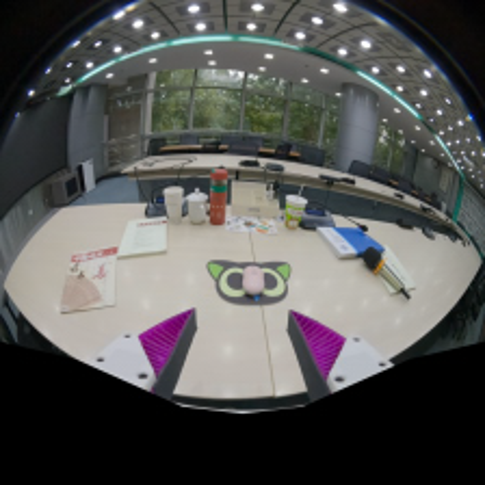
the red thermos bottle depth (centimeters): 66.3
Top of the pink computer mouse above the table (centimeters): 3.3
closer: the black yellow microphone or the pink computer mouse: pink computer mouse
